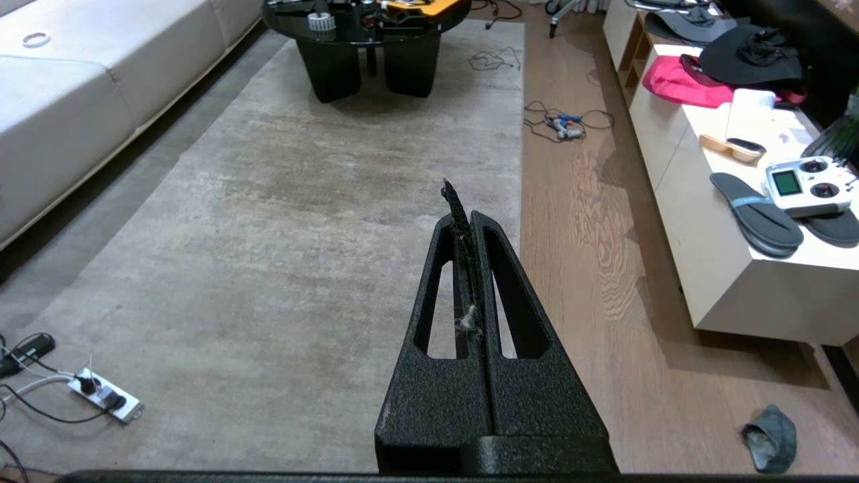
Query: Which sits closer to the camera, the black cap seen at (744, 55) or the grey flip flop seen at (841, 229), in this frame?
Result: the grey flip flop
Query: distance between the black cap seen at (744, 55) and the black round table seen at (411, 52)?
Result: 52.2 inches
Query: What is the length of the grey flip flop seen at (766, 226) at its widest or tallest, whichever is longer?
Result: 10.5 inches
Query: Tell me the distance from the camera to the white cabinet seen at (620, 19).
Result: 90.0 inches
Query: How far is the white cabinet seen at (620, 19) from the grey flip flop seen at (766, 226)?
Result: 69.3 inches
